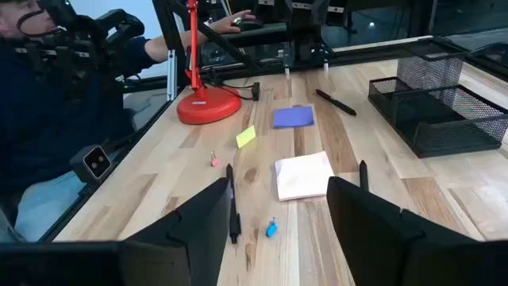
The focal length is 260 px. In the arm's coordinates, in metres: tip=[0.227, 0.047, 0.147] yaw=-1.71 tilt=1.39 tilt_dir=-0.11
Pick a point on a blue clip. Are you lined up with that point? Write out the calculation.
Blue clip: at (272, 226)
Where the gripper would land if it went straight down: below the image
Error right in the image ≈ -0.022 m
Error up in the image ≈ 0.118 m
Image right, in the arm's axes = (cos(yaw), sin(yaw)) = (cos(-1.71), sin(-1.71)) = (-0.139, -0.990)
Image up, in the arm's axes = (-sin(yaw), cos(yaw)) = (0.990, -0.139)
Move = error right × image right + error up × image up = -0.022 × (-0.139, -0.990) + 0.118 × (0.990, -0.139) = (0.120, 0.005) m
Goal = tip + move = (0.227, 0.047) + (0.120, 0.005) = (0.347, 0.052) m
Distance to move = √(0.120² + 0.005²) = 0.120 m
Lined up (within 0.02 m)? 0.120 ≥ 0.02, so no
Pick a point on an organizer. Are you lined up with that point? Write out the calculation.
Organizer: at (436, 126)
Where the gripper would land if it went straight down: below the image
Error right in the image ≈ 0.205 m
Error up in the image ≈ 0.215 m
Image right, in the arm's axes = (cos(yaw), sin(yaw)) = (cos(-1.71), sin(-1.71)) = (-0.139, -0.990)
Image up, in the arm's axes = (-sin(yaw), cos(yaw)) = (0.990, -0.139)
Move = error right × image right + error up × image up = 0.205 × (-0.139, -0.990) + 0.215 × (0.990, -0.139) = (0.184, -0.233) m
Goal = tip + move = (0.227, 0.047) + (0.184, -0.233) = (0.411, -0.186) m
Distance to move = √(0.184² + (-0.233)²) = 0.297 m
Lined up (within 0.02 m)? 0.297 ≥ 0.02, so no
